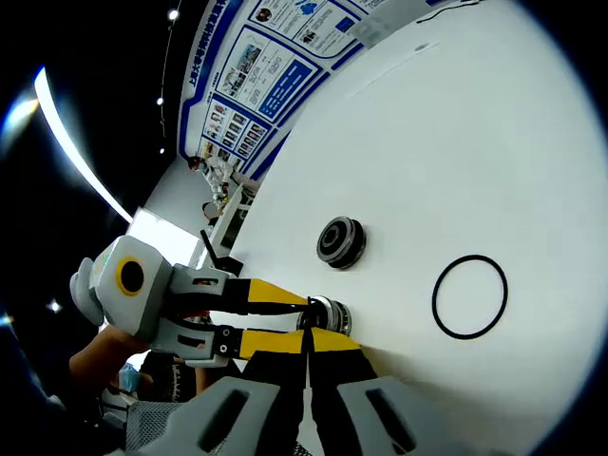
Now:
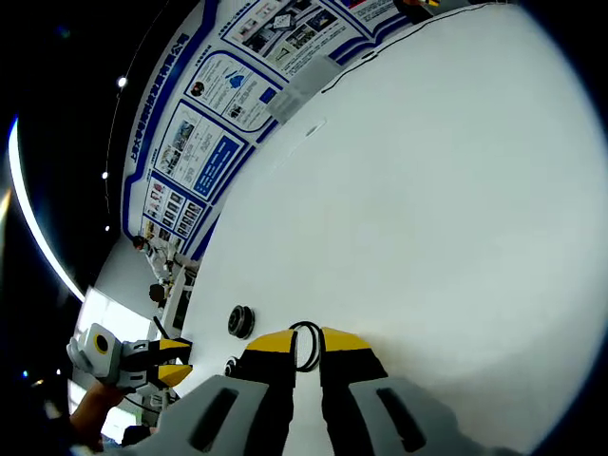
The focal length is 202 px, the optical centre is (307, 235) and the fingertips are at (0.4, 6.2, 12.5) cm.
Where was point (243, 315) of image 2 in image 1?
[352, 233]
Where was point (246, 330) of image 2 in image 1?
[352, 256]
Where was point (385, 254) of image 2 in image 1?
out of view
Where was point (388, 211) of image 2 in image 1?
out of view
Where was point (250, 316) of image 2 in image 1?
[360, 237]
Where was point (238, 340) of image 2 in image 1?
[333, 271]
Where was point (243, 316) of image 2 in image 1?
[353, 235]
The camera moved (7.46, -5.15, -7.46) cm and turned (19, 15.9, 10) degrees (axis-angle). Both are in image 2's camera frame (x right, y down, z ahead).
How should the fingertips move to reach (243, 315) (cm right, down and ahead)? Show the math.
Same point in image 1: (352, 233)
Lens distortion: too large to triangulate
Estimated depth ≈ 22.2 cm
Right of the camera ≈ -7.8 cm
Down from the camera ≈ 9.7 cm
From the fingertips = (right, down, depth) − fingertips = (-7.8, 9.7, 22.2) − (0.4, 6.2, 12.5) = (-8.2, 3.5, 9.7) cm
If I closed now, would that point be between the fingertips? no
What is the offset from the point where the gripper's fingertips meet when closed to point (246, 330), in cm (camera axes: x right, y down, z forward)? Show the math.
Same point in image 1: (352, 256)
Lens distortion: too large to triangulate
Estimated depth ≈ 21.7 cm
Right of the camera ≈ -7.4 cm
Down from the camera ≈ 11.5 cm
From the fingertips = (right, down, depth) − fingertips = (-7.4, 11.5, 21.7) − (0.4, 6.2, 12.5) = (-7.8, 5.3, 9.2) cm
If I closed now, would that point be between the fingertips? no
